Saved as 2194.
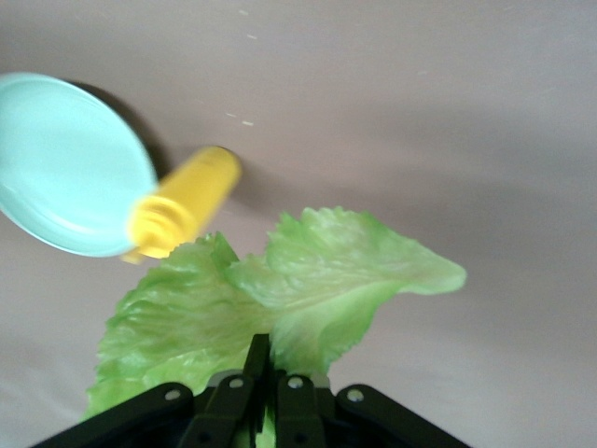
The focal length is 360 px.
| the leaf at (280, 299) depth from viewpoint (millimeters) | 160 |
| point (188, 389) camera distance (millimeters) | 114 |
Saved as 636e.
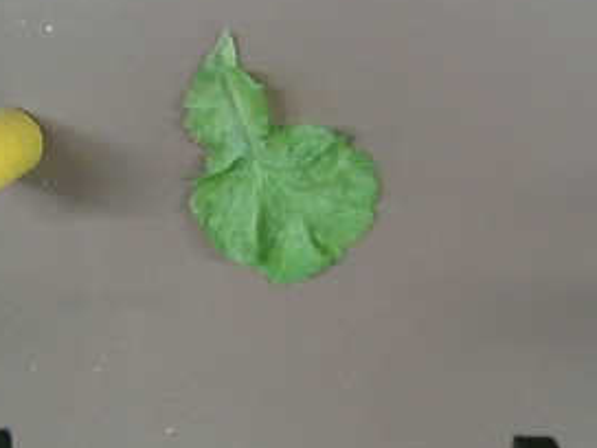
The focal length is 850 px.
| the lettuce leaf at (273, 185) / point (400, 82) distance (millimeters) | 109 |
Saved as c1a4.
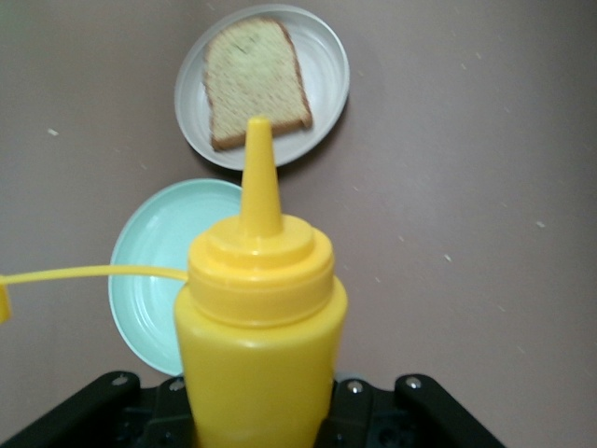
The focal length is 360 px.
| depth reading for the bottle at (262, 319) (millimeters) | 82 |
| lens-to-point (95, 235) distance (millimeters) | 430 |
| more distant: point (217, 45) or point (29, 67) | point (29, 67) |
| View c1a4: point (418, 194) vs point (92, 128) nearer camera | point (418, 194) |
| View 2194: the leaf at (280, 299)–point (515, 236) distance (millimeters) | 332 |
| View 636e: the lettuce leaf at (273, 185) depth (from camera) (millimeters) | 568 |
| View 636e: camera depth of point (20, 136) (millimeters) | 539 |
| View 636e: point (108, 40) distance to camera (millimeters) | 557 |
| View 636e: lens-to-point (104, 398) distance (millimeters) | 627 |
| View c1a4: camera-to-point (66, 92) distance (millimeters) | 490 |
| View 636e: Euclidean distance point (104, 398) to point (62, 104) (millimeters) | 213 |
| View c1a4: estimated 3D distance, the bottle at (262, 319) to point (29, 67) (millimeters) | 629 |
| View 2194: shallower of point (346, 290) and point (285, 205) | point (346, 290) |
